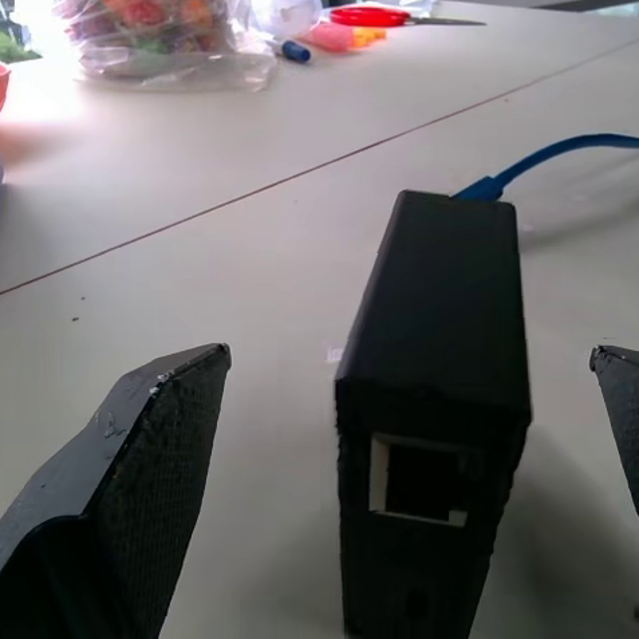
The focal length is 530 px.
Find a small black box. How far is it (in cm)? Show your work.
Position in the image: (433, 385)
Endpoints: (338, 415), (531, 415)
Span in the image = 531 − 338 = 193 px
True span ≈ 2.3 cm
Distance from the camera = focal length × true span / span in the image = 530 × 2.3 / 193 = 6.3 cm
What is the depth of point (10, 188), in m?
0.258
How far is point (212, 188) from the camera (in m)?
0.245
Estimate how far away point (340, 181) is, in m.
0.245
